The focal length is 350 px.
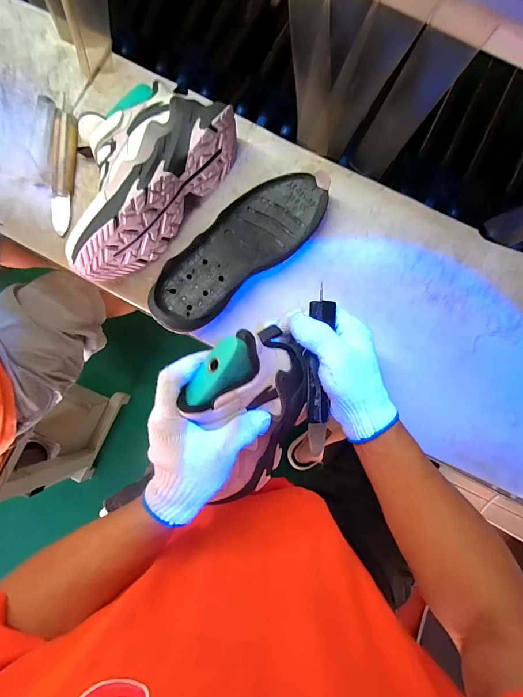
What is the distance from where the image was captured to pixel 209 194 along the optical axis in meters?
0.46

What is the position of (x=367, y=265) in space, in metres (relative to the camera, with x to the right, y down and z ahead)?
(0.141, -0.109, 0.459)

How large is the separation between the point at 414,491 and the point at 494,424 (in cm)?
18.7

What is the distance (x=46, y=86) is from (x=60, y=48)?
0.07 m

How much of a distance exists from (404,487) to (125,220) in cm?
39.2

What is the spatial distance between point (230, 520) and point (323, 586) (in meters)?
0.16

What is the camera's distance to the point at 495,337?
45.3 cm

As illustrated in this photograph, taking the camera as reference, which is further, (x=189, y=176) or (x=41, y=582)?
(x=189, y=176)

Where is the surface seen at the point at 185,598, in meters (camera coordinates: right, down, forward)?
(-0.067, 0.221, 0.306)

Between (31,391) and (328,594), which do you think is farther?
(31,391)

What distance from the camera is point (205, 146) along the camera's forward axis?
395mm

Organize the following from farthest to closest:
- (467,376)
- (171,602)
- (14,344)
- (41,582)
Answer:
(14,344)
(467,376)
(41,582)
(171,602)

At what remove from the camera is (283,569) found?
344mm

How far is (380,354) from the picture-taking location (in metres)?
0.45

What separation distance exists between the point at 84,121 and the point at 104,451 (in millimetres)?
989

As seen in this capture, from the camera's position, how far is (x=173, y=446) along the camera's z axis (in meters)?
0.33

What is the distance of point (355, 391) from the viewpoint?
1.123 feet

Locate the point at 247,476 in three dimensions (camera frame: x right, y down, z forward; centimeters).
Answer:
(-1.5, 14.6, 39.6)

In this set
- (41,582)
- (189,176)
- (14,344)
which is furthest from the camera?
(14,344)

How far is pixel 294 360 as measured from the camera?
0.37 meters

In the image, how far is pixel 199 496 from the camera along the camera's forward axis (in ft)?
1.10

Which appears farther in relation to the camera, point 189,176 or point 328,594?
point 189,176

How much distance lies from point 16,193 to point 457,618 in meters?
0.70
